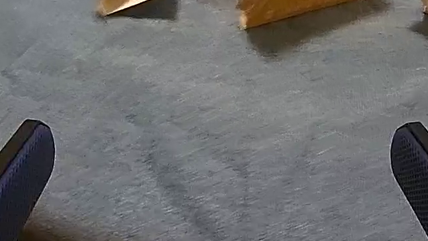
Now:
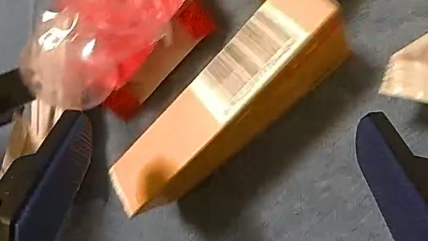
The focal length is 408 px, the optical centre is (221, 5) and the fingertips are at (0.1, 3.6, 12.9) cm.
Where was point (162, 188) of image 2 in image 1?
out of view
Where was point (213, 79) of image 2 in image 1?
out of view
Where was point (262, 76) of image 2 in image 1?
out of view
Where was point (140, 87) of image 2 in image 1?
out of view
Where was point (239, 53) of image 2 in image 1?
out of view
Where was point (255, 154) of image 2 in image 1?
[305, 21]
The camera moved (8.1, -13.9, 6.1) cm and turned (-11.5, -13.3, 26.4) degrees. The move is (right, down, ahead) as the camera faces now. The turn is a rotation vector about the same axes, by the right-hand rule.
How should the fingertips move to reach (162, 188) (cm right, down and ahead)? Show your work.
Match in image 1: out of view, so can't triangulate
Estimated depth ≈ 12.9 cm
Right of the camera ≈ -2.0 cm
Down from the camera ≈ 6.3 cm
Offset = (right, down, depth) − fingertips = (-2.0, 6.3, 12.9) − (0.1, 3.6, 12.9) = (-2.1, 2.7, 0.0) cm
Would the fingertips close on that exact spot? no
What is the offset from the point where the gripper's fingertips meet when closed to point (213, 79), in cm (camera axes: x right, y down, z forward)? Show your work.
Match in image 1: out of view, so can't triangulate
Estimated depth ≈ 13.9 cm
Right of the camera = (x − centre x) × depth / focal length = (213 − 221) × 13.9 / 408 = -0.3 cm
Down from the camera = (y − centre y) × depth / focal length = (79 − 5) × 13.9 / 408 = 2.5 cm
Offset = (right, down, depth) − fingertips = (-0.3, 2.5, 13.9) − (0.1, 3.6, 12.9) = (-0.4, -1.1, 1.0) cm
Would the fingertips close on that exact spot? maybe
